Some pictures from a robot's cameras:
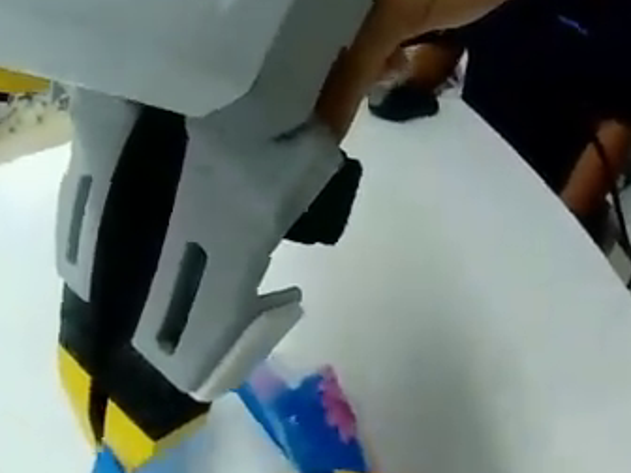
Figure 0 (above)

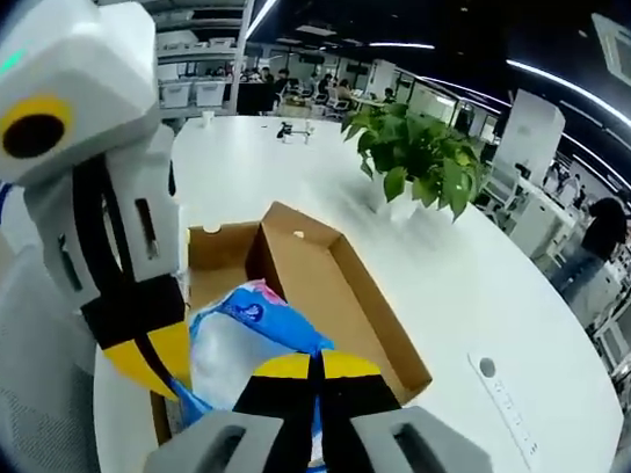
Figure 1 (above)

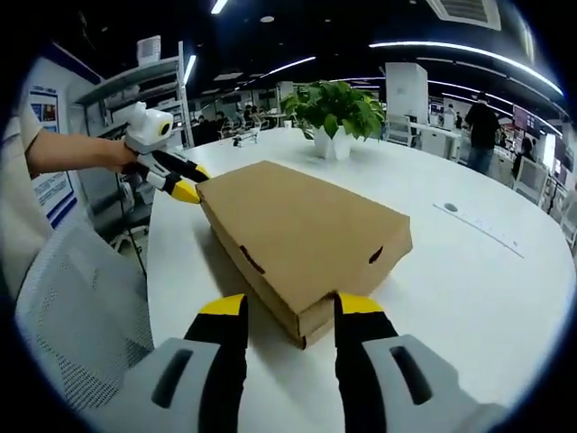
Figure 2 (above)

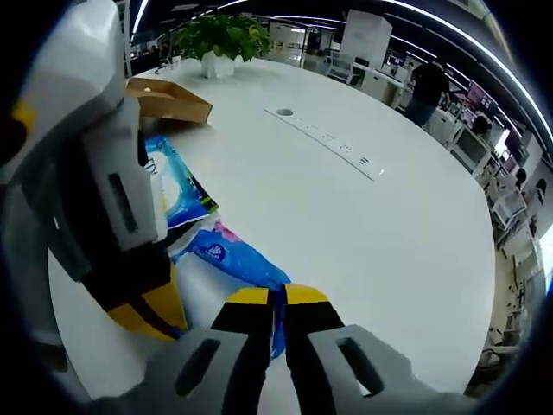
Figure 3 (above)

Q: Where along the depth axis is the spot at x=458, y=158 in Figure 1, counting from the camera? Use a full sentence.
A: The spot at x=458, y=158 in Figure 1 appears at a camera distance of 0.465 meters.
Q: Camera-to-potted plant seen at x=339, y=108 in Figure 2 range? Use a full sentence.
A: Measured from the camera, the potted plant seen at x=339, y=108 in Figure 2 is 0.536 meters away.
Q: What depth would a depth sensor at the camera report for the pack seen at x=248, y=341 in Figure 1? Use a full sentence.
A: From where the picture was taken, the pack seen at x=248, y=341 in Figure 1 is about 0.117 meters away.
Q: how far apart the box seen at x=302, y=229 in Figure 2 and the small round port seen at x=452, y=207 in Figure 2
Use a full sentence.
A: The segment joining the box seen at x=302, y=229 in Figure 2 and the small round port seen at x=452, y=207 in Figure 2 has a length of 0.420 meters.
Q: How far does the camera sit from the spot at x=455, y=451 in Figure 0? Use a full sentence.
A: The spot at x=455, y=451 in Figure 0 sits 0.157 meters from the camera.
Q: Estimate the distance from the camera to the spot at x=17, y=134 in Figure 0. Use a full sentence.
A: Seen from the camera, the spot at x=17, y=134 in Figure 0 lies at a depth of 2.754 meters.
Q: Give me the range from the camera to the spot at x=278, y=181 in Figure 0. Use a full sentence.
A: The distance from the camera to the spot at x=278, y=181 in Figure 0 is 0.065 meters.
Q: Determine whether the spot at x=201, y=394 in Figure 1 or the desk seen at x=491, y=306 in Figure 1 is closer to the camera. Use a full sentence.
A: Comparing the spot at x=201, y=394 in Figure 1 and the desk seen at x=491, y=306 in Figure 1, the smaller distance from the camera belongs to the spot at x=201, y=394 in Figure 1.
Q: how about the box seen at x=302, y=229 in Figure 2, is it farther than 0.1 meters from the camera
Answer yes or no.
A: yes
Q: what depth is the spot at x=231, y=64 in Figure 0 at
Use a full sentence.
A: The estimated depth of the spot at x=231, y=64 in Figure 0 from the camera is 0.043 meters.
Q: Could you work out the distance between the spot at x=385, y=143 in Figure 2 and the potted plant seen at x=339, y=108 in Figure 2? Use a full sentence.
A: Between the spot at x=385, y=143 in Figure 2 and the potted plant seen at x=339, y=108 in Figure 2, the distance is 0.529 meters.
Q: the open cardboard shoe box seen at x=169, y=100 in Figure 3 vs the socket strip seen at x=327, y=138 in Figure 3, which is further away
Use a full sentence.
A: For the open cardboard shoe box seen at x=169, y=100 in Figure 3 versus the socket strip seen at x=327, y=138 in Figure 3, the deeper object is the socket strip.
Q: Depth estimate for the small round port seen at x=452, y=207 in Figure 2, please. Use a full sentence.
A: Looking through the camera, the small round port seen at x=452, y=207 in Figure 2 is about 0.334 meters away.
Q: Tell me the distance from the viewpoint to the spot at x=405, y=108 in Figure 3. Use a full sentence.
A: The camera depth at the spot at x=405, y=108 in Figure 3 is 1.785 meters.
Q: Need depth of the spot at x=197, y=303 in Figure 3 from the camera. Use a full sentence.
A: The camera's distance to the spot at x=197, y=303 in Figure 3 comes out to 0.141 meters.
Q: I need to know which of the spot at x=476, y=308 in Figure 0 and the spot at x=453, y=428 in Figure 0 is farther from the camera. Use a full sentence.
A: Seen from the camera, of the spot at x=476, y=308 in Figure 0 and the spot at x=453, y=428 in Figure 0 the further one is the spot at x=476, y=308 in Figure 0.
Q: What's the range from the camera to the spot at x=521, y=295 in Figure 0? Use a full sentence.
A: Along the camera's viewing axis, the spot at x=521, y=295 in Figure 0 is 0.230 meters out.
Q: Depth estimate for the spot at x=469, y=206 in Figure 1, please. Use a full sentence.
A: From the lens, the spot at x=469, y=206 in Figure 1 is about 0.863 meters away.
